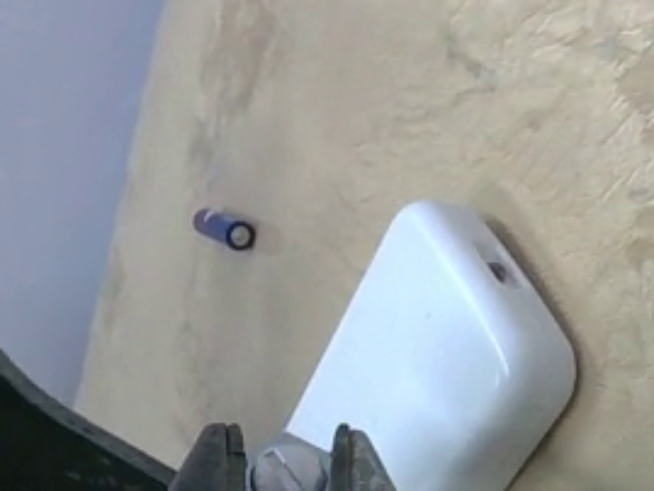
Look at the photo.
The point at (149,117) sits 492 millimetres from the camera.
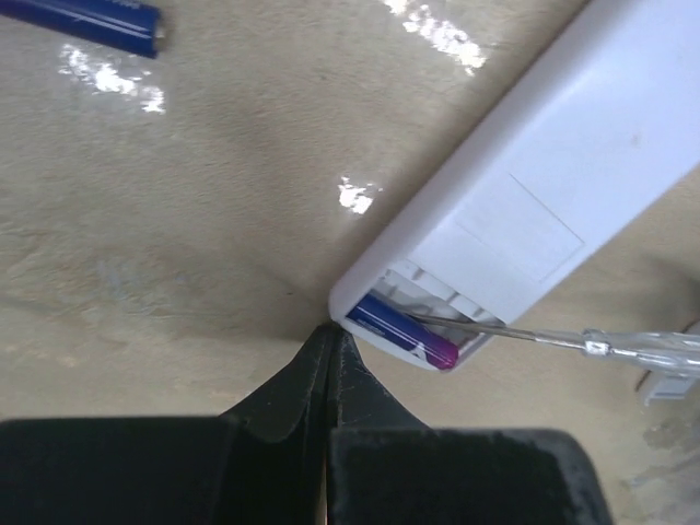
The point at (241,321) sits 140 millimetres from the camera.
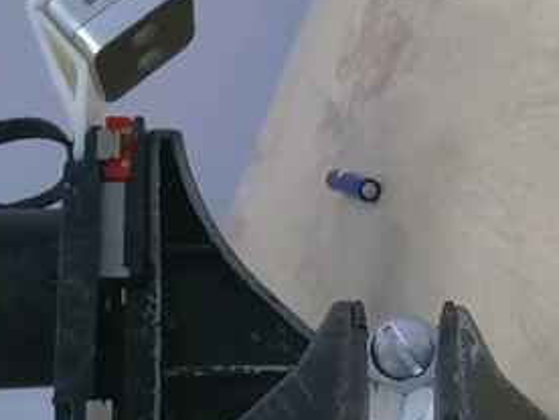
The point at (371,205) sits 340 millimetres from the camera.
